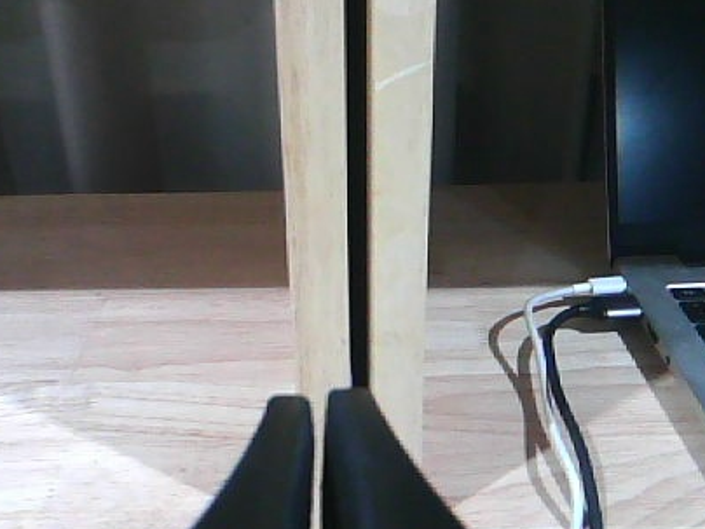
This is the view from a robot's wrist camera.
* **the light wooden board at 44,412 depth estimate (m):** 0.377
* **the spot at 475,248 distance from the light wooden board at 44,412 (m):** 0.252
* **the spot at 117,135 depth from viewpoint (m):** 0.647
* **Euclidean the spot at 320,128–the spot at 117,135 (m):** 0.450
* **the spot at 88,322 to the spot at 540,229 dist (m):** 0.266
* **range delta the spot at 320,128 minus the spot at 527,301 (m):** -0.194
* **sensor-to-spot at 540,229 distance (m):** 0.524
